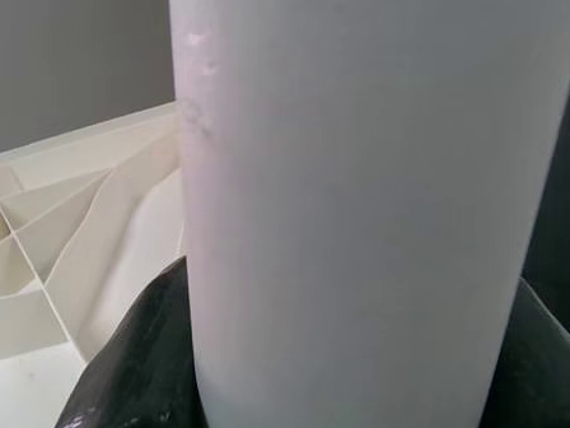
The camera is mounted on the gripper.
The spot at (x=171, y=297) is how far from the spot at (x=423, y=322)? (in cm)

3.3cm

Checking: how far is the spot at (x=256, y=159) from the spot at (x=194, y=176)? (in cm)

0.9cm

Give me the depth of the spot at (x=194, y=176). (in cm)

5.7cm

